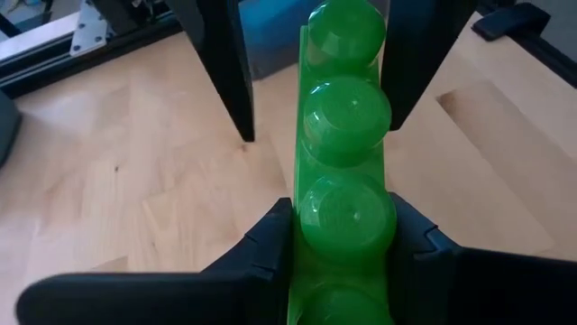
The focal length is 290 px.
[request] From the camera, how far is the spot at column 216, row 253? (Unit: millimeters)
[reply] It's 193 millimeters away.
[request] depth from camera for the spot at column 531, row 163
(Unit: millimeters)
[reply] About 176 millimeters from the camera.
[request] what is distance of the spot at column 26, row 198 to the camera
(Unit: millimeters)
[reply] Its depth is about 266 millimeters.
